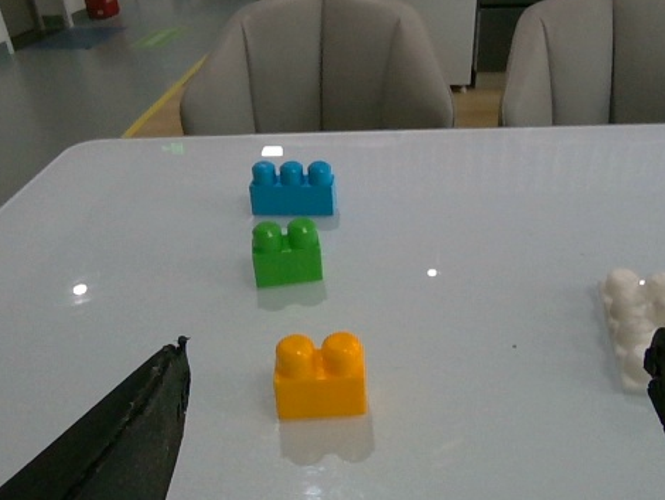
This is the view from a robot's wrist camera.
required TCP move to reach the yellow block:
Left by 3.0 centimeters, down by 21.7 centimeters and forward by 20.2 centimeters
